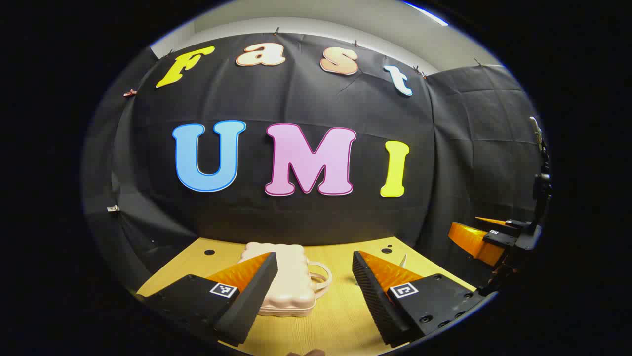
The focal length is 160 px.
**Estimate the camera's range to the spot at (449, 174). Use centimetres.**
72.5 cm

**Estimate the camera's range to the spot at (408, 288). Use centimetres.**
6.0 cm

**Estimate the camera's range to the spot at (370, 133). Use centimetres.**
67.7 cm

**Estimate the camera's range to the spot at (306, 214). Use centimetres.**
67.9 cm

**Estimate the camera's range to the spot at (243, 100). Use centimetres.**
53.5 cm

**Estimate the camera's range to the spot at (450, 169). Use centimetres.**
72.2 cm

